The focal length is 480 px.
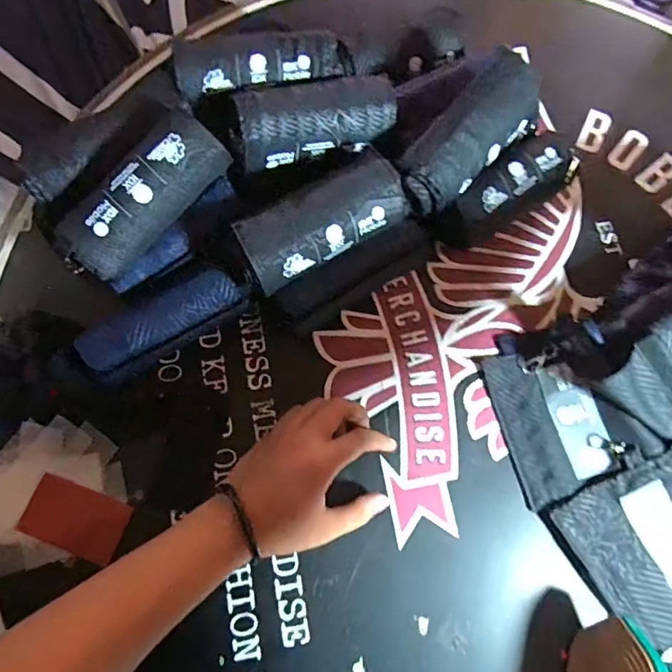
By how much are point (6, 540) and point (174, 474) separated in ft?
0.48

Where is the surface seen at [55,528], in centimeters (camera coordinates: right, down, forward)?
(-24.1, 16.5, 41.1)

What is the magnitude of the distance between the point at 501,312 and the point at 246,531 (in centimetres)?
31.1

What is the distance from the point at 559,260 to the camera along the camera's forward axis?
1.626ft

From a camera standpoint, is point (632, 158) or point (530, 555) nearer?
point (530, 555)

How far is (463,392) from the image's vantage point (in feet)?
1.49

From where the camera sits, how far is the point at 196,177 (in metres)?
0.39

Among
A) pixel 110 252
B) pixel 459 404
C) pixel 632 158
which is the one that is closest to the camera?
pixel 110 252

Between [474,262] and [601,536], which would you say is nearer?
[601,536]

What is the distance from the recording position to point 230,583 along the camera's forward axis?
0.40m

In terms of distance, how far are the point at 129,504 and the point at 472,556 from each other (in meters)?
0.30

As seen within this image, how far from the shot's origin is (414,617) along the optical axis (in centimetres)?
40.1

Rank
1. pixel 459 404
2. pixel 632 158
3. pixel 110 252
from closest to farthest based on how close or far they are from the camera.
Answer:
pixel 110 252 < pixel 459 404 < pixel 632 158

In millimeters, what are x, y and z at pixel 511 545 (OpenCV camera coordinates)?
(152, 182, 416)

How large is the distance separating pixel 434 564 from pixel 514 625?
7.9cm

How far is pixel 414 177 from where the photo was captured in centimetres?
41.5

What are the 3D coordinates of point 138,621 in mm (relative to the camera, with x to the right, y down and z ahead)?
(-133, 193, 324)

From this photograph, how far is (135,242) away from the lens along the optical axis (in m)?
0.39

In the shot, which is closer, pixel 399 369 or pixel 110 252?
pixel 110 252

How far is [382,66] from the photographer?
50.5 cm

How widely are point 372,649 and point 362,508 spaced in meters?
0.11

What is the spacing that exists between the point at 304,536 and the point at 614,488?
0.27 metres

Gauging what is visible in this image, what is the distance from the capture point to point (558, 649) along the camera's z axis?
393mm
